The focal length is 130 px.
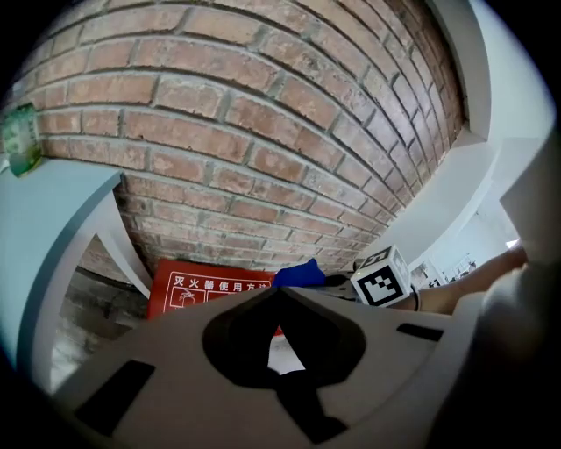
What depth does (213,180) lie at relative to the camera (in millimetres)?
232

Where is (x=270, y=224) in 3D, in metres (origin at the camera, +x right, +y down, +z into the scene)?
(-0.027, 0.000, 0.349)

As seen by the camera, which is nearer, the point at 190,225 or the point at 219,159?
the point at 219,159

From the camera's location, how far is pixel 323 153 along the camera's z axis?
9.64 inches

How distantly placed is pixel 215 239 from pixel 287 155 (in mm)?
281

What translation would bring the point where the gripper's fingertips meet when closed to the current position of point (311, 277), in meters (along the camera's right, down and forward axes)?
(0.057, 0.060, 0.154)

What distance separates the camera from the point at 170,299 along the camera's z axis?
233 mm

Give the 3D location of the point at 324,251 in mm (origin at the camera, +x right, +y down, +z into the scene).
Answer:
(185, 115, 533)

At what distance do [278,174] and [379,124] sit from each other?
0.256m

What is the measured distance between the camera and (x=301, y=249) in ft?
1.570

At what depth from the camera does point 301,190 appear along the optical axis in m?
0.298

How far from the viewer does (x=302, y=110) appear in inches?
7.14

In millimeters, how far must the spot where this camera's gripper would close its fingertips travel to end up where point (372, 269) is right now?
128

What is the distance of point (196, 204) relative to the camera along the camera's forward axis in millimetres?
258

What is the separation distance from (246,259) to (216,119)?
398mm

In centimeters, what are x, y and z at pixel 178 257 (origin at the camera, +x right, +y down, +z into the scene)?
(-33.0, 10.8, 36.0)

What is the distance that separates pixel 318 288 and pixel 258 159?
26.9cm

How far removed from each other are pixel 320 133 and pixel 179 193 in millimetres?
300

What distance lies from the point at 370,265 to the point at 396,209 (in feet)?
1.571

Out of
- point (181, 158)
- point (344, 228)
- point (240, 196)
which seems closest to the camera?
point (181, 158)

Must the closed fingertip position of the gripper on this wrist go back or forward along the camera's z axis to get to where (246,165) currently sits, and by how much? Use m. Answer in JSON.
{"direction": "forward", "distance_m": 0.119}

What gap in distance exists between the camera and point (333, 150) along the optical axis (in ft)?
0.796

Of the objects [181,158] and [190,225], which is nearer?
[181,158]

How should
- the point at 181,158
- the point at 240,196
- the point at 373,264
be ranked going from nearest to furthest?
the point at 373,264
the point at 181,158
the point at 240,196

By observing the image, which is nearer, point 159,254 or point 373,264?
point 373,264

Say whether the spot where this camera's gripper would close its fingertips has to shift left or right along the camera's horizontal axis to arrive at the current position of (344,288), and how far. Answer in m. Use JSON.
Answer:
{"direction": "right", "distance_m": 0.103}

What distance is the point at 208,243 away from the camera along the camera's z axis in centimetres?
34.7
